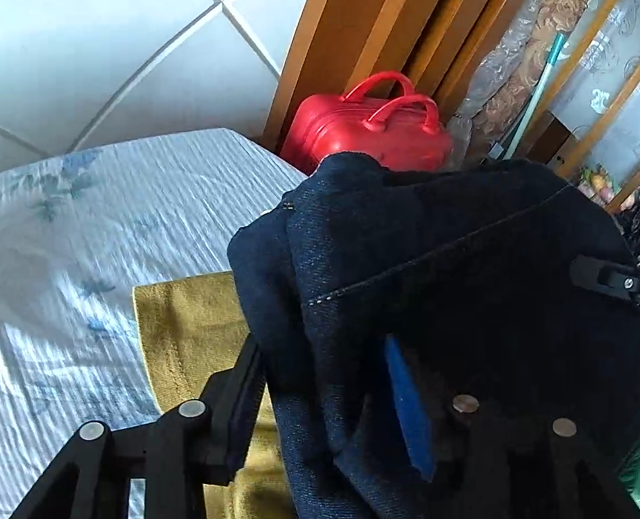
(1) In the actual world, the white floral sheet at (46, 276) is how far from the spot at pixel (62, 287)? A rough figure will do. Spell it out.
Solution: Two centimetres
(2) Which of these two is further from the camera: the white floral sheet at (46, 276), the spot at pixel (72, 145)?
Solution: The spot at pixel (72, 145)
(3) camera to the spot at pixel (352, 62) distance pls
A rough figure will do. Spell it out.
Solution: Fifty-two centimetres
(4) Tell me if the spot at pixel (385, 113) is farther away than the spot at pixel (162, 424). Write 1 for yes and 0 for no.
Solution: 1
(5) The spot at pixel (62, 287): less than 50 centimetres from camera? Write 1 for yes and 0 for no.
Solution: 1
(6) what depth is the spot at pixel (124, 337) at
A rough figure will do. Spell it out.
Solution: Twenty-four centimetres
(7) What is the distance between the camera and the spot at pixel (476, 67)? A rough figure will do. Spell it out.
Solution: Sixty centimetres
